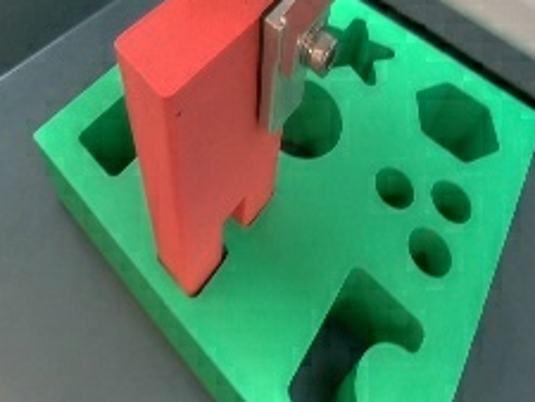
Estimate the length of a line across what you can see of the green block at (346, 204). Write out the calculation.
Physical span ~ 24.3 cm
Edges: (173, 341), (496, 87)
Apparent span = sqrt((496 - 173)**2 + (341 - 87)**2) = 411 px
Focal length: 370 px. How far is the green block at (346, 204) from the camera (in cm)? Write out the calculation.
Depth = focal length * physical span / apparent span = 370 * 24.3 / 411 = 21.9 cm
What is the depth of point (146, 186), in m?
0.14
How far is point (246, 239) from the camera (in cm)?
18.2
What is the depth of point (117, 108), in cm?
23.2
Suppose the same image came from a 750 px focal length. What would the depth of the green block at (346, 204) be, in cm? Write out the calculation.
Depth = focal length * physical span / apparent span = 750 * 24.3 / 411 = 44.3 cm
